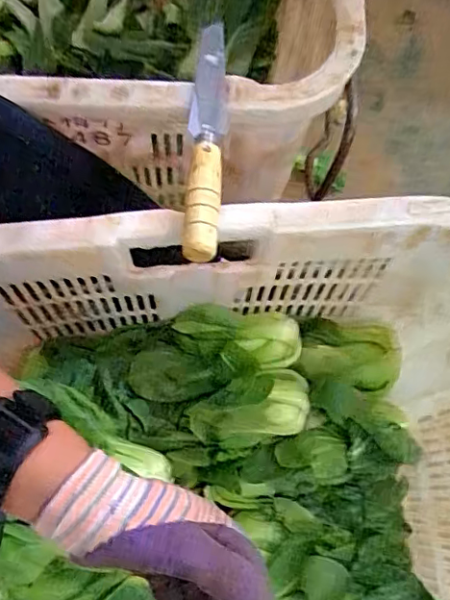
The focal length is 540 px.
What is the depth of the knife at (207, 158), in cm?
39.2
